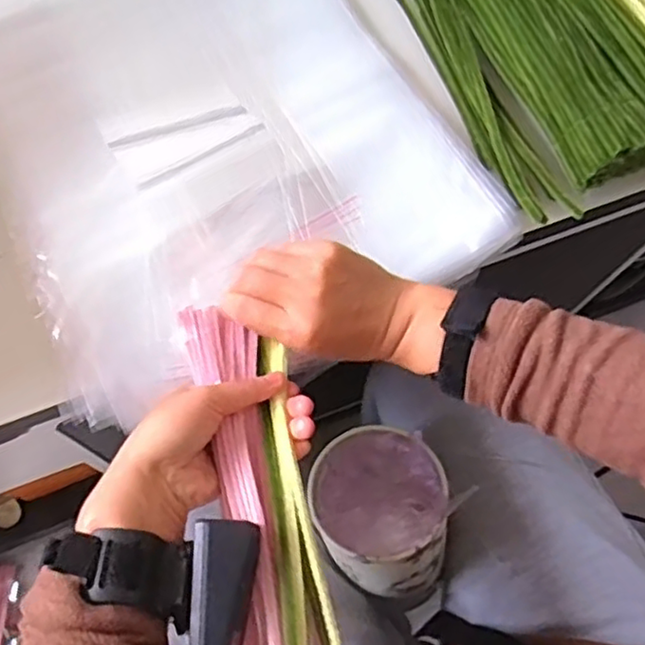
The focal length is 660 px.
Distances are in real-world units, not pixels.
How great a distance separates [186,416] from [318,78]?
11.79 inches

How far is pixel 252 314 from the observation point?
38.4 cm

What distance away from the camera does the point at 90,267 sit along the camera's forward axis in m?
0.451

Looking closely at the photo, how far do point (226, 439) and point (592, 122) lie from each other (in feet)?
1.100

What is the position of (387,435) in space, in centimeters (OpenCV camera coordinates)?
(4.9, 8.7, 52.0)

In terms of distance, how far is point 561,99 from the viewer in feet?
1.592

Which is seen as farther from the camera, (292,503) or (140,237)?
(140,237)

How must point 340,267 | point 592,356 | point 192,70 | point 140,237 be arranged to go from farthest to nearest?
point 192,70
point 140,237
point 340,267
point 592,356

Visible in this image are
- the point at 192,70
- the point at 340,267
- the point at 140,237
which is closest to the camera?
the point at 340,267

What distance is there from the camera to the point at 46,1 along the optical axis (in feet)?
1.791

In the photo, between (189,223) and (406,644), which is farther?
(406,644)

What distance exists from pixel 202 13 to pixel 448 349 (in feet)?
1.193

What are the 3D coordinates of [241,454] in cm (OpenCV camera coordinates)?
(-4.8, 7.7, 38.6)

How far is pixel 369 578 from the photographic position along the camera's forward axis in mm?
531

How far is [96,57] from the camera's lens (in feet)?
1.693

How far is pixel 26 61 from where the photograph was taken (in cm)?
50.3

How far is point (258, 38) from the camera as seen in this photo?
53.6 centimetres

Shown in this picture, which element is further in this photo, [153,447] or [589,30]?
[589,30]

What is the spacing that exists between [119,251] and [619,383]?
1.062 feet

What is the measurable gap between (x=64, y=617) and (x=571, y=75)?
0.468 meters

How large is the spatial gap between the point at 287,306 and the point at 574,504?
29.3cm

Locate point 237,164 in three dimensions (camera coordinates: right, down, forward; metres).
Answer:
(-0.064, -0.118, 0.483)

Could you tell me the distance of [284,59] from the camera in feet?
1.728
